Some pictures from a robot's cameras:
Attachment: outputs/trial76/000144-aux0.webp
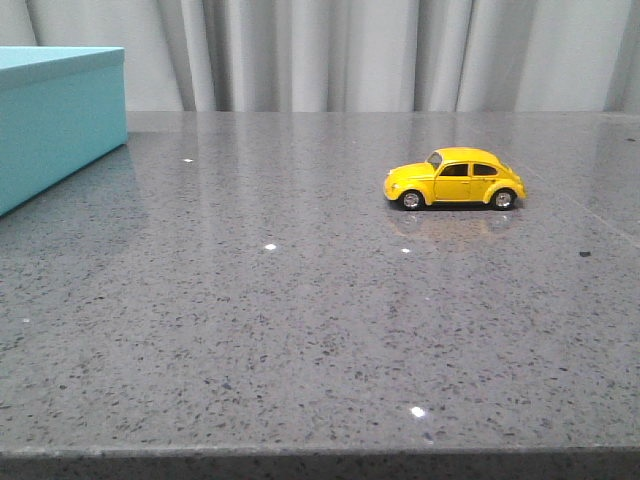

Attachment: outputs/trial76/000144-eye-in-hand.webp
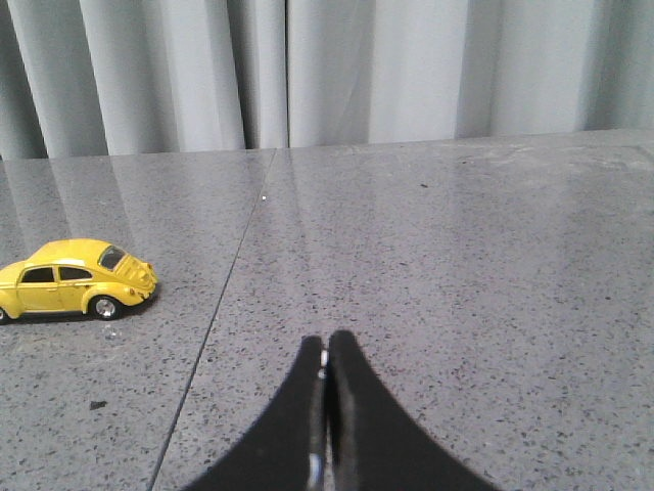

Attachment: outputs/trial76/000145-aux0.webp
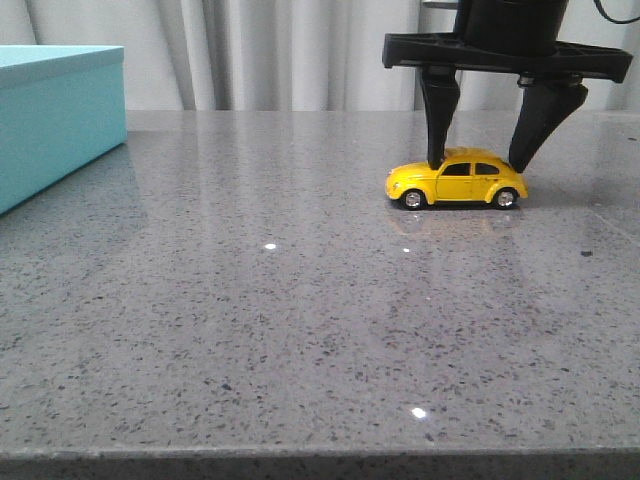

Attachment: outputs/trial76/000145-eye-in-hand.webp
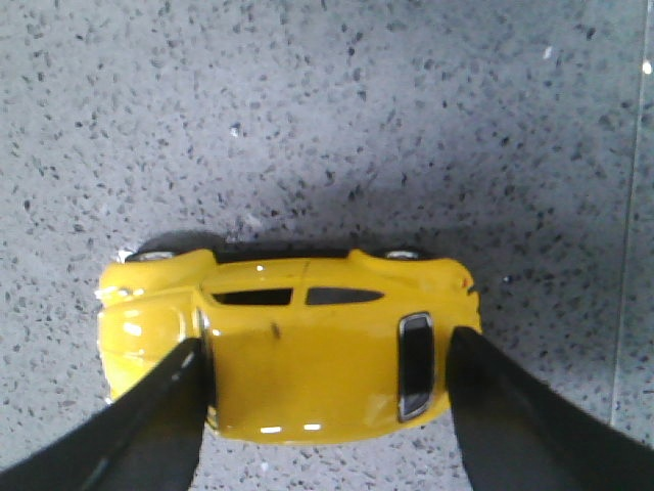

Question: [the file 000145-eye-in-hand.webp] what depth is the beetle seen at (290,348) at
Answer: The depth is 0.112 m.

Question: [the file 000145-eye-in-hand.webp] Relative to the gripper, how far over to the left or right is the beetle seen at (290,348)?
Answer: Around 0.010 m left.

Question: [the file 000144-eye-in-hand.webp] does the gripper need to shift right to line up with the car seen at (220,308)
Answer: no

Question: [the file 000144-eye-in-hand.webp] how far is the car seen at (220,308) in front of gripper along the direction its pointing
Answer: About 0.181 m, forward only.

